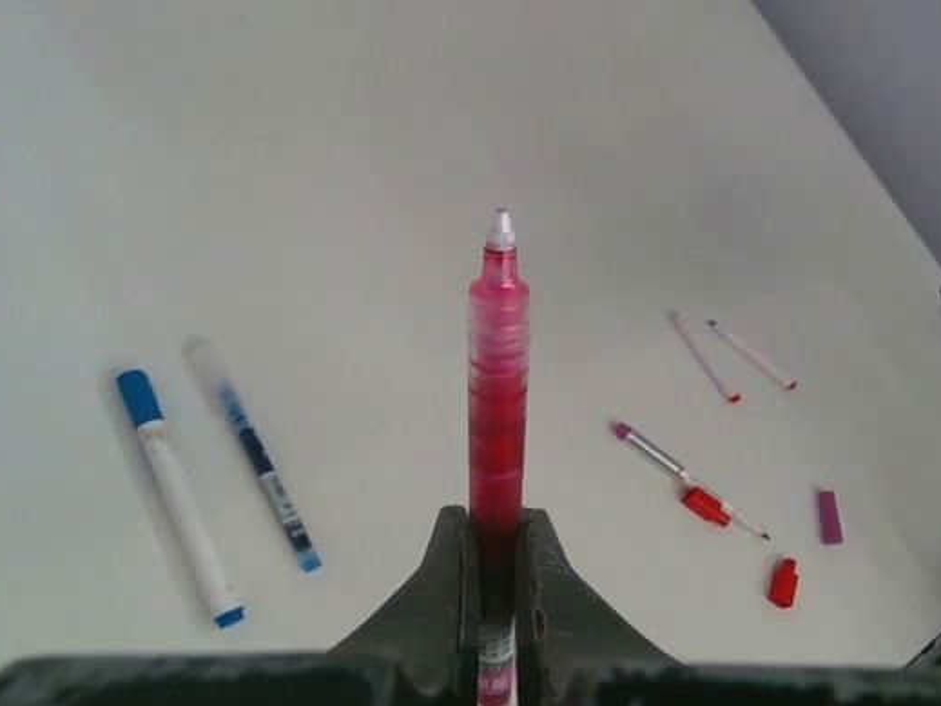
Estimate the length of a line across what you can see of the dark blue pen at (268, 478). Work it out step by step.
Actual size ≈ 14.6 cm
Endpoints: (194, 342), (317, 566)
Size in pixels = sqrt((317 - 194)^2 + (566 - 342)^2) = 256 px
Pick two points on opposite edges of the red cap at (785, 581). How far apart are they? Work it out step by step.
Actual size ≈ 3.6 cm
Endpoints: (778, 607), (791, 559)
Size in pixels = sqrt((791 - 778)^2 + (607 - 559)^2) = 50 px
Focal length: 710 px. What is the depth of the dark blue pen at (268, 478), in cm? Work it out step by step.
Distance = focal length * actual size / size in pixels = 710 * 14.6 / 256 = 40.5 cm
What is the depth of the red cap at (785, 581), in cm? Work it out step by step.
Distance = focal length * actual size / size in pixels = 710 * 3.6 / 50 = 51.1 cm
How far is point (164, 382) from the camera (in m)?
0.39
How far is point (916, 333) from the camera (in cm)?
66.6
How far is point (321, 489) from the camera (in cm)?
39.5
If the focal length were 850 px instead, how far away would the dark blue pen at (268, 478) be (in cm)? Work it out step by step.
Distance = focal length * actual size / size in pixels = 850 * 14.6 / 256 = 48.5 cm
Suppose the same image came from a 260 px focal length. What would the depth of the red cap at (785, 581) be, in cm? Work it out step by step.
Distance = focal length * actual size / size in pixels = 260 * 3.6 / 50 = 18.7 cm
